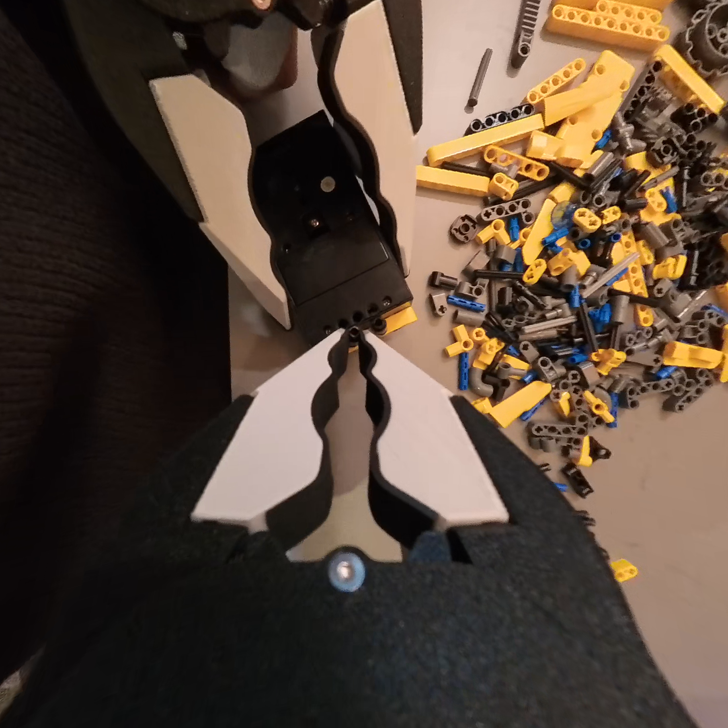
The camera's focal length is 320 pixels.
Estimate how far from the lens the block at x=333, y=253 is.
16 cm

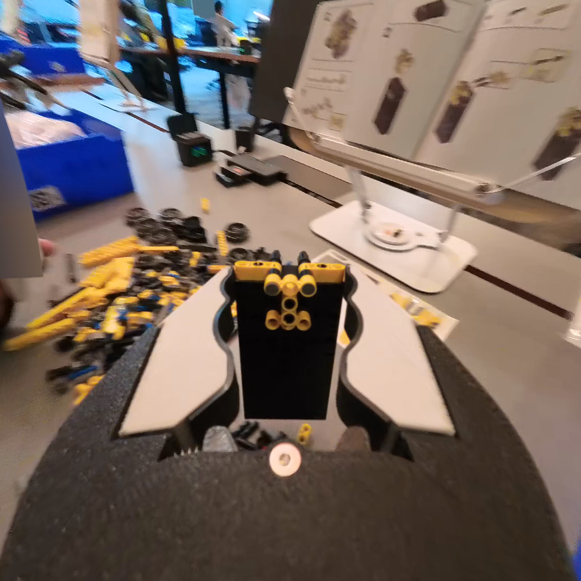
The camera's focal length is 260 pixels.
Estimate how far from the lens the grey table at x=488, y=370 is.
26 cm

